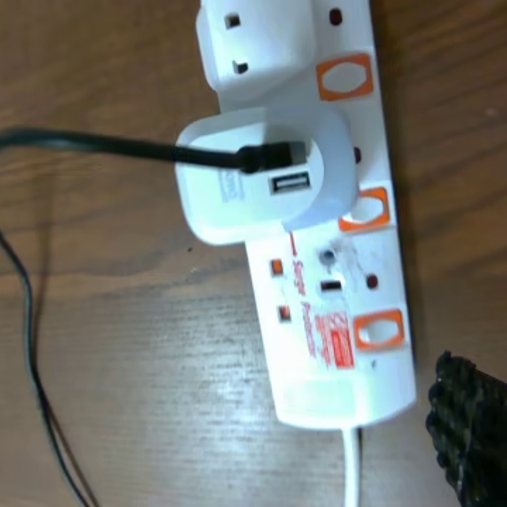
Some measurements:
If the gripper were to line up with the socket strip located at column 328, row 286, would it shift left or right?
right

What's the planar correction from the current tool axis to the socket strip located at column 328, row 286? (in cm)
right by 6.1 centimetres, down by 2.6 centimetres

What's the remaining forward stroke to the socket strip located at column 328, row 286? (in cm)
~10.5 centimetres

